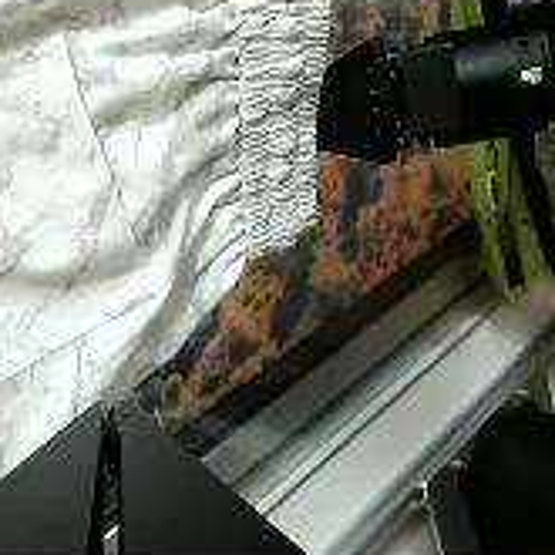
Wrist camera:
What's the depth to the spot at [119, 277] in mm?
334 mm
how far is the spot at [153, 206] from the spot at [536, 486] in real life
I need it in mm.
343 mm
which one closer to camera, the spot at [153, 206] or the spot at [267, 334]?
The spot at [153, 206]
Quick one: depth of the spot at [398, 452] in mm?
545 mm
